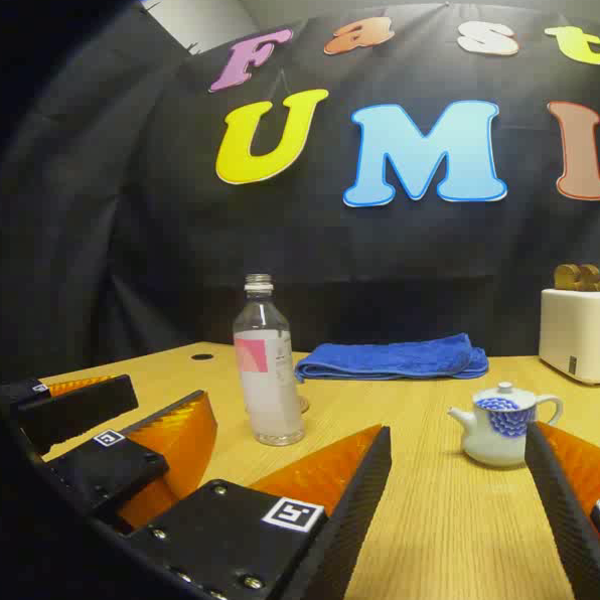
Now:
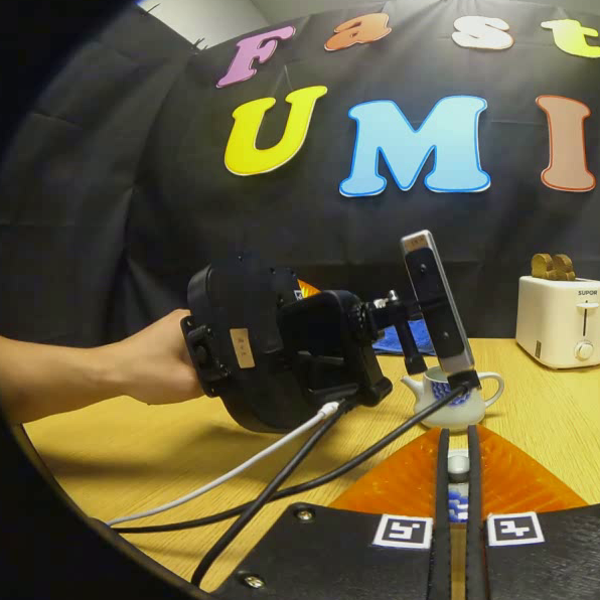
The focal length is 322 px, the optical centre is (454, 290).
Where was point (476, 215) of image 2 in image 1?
[492, 226]
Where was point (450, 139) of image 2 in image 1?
[462, 145]
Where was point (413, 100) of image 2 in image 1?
[420, 104]
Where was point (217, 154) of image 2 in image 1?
[209, 162]
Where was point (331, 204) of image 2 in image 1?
[334, 215]
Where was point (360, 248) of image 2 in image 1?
[367, 262]
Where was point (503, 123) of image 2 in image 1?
[515, 129]
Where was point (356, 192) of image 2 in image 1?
[362, 202]
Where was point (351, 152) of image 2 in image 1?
[356, 159]
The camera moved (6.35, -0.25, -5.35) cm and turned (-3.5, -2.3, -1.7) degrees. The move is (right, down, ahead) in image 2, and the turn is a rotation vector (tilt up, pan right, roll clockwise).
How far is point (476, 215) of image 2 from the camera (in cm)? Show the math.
Same point in image 1: (492, 226)
Lens distortion: too large to triangulate
Estimated depth ≈ 72.0 cm
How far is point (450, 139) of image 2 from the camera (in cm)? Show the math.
Same point in image 1: (462, 145)
Lens distortion: too large to triangulate
Estimated depth ≈ 69.7 cm
